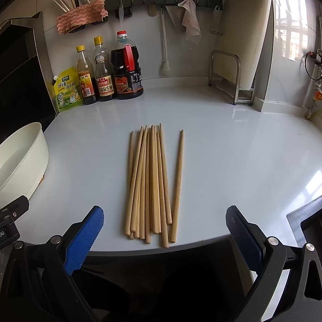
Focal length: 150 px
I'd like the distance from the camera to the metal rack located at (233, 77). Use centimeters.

about 39.8 cm

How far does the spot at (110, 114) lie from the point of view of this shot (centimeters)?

about 43.6 cm

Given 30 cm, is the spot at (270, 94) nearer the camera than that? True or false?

false

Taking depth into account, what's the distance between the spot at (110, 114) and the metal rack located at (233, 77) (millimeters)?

about 409 mm

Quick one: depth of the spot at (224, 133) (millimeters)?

about 322 mm

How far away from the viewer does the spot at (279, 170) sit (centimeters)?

about 23.3 cm

